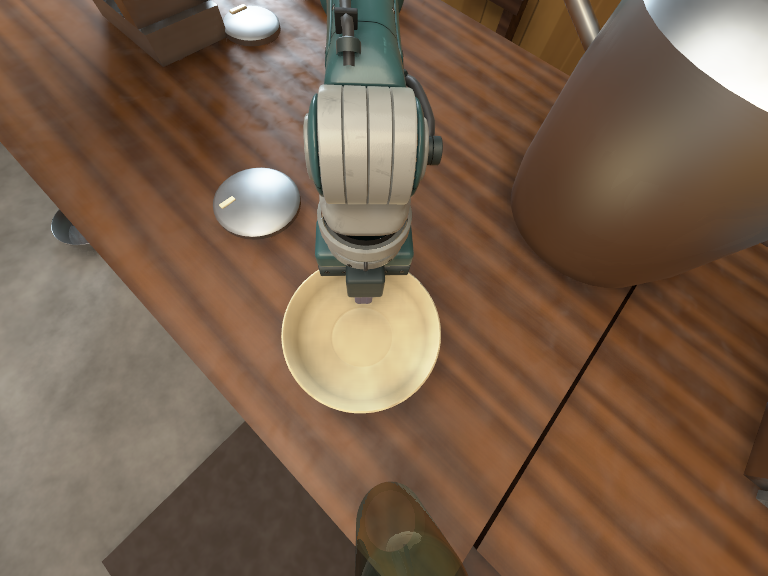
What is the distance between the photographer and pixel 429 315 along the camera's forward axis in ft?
1.203

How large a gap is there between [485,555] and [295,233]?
450mm

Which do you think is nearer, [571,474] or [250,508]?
[571,474]

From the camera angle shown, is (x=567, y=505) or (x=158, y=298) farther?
(x=158, y=298)

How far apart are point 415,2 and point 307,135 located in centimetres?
79.2

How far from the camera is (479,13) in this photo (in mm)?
1771

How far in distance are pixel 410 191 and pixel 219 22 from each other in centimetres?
68.4

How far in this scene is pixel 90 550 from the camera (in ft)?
3.096

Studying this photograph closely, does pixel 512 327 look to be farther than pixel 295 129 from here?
No

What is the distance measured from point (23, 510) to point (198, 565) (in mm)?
594

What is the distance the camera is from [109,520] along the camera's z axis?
97.5cm

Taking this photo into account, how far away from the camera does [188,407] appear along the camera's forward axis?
111.3cm

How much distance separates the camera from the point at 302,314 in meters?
0.369

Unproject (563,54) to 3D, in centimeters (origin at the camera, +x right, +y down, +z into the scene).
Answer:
(96.6, -125.6, 163.3)

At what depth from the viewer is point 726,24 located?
8.45 inches

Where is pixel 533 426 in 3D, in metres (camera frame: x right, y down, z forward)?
(0.180, 0.167, 0.366)

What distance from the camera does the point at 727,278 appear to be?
0.481 metres

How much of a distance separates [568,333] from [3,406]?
175.9 centimetres

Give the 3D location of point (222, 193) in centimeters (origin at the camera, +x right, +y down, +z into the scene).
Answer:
(-23.6, -13.8, 44.3)

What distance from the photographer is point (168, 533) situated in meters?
0.964

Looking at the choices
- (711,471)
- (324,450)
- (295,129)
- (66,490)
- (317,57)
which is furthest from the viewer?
(66,490)

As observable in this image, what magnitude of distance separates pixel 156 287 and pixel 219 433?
3.011 ft

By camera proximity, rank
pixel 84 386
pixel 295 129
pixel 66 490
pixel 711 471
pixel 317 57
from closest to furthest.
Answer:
1. pixel 711 471
2. pixel 295 129
3. pixel 317 57
4. pixel 66 490
5. pixel 84 386
